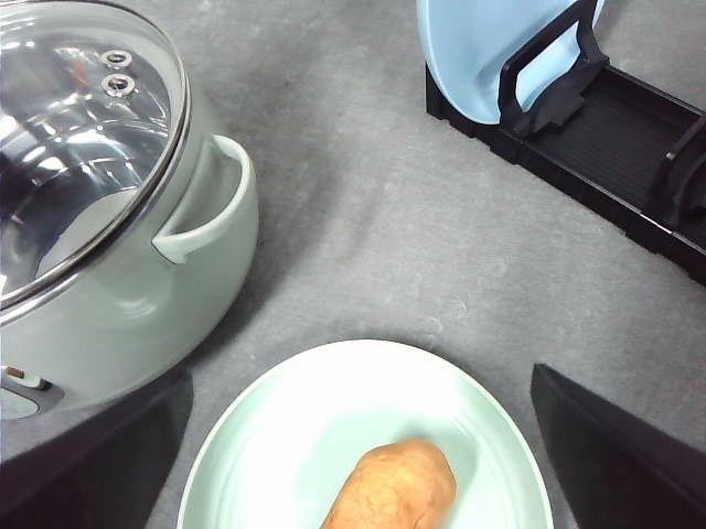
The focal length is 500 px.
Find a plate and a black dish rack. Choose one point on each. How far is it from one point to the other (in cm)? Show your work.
Plate: at (276, 460), depth ≈ 30.7 cm
Black dish rack: at (611, 140), depth ≈ 38.5 cm
Offset in the image plane ≈ 32.5 cm
Depth offset = 38.5 - 30.7 = 7.8 cm
Total distance = sqrt(offset in the image plane^2 + depth offset^2) = sqrt(32.5^2 + 7.8^2) = 33.4 cm
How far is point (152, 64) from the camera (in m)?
0.307
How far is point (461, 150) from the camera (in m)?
0.408
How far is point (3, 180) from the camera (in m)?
0.377
